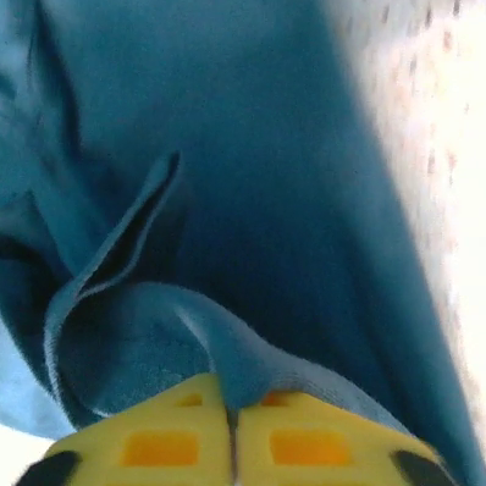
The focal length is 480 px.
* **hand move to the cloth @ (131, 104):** Left by 35 mm, up by 36 mm and forward by 98 mm
